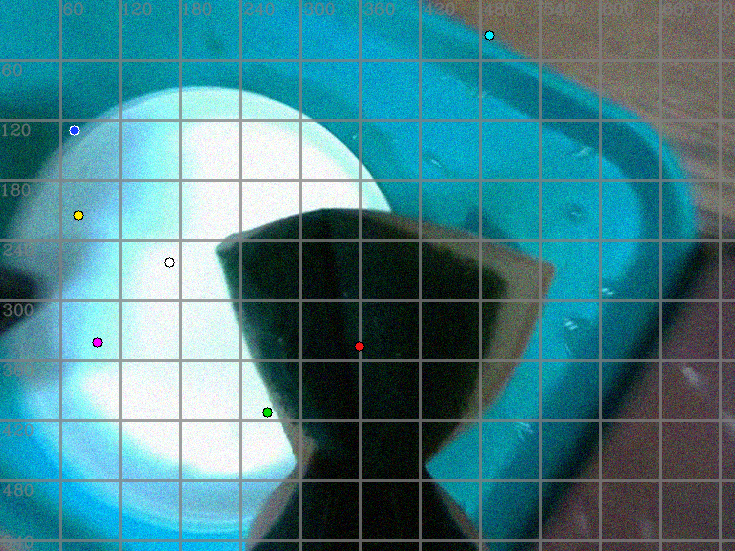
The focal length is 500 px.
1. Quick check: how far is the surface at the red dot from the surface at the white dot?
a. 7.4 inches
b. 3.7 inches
a. 7.4 inches
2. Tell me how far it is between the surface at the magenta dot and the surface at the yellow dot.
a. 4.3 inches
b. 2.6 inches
b. 2.6 inches
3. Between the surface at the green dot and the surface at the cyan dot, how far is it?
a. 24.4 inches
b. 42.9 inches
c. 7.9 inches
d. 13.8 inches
c. 7.9 inches
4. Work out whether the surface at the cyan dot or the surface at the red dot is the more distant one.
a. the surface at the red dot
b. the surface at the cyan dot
b. the surface at the cyan dot
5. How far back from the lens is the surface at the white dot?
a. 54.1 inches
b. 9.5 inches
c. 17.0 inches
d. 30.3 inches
b. 9.5 inches
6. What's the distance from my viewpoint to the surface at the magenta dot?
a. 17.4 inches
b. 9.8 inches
b. 9.8 inches
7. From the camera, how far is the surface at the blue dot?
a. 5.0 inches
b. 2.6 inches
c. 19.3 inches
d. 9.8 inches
d. 9.8 inches
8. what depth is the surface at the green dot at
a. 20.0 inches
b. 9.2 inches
b. 9.2 inches
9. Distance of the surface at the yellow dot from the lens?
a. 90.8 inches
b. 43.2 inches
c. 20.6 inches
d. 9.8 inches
d. 9.8 inches
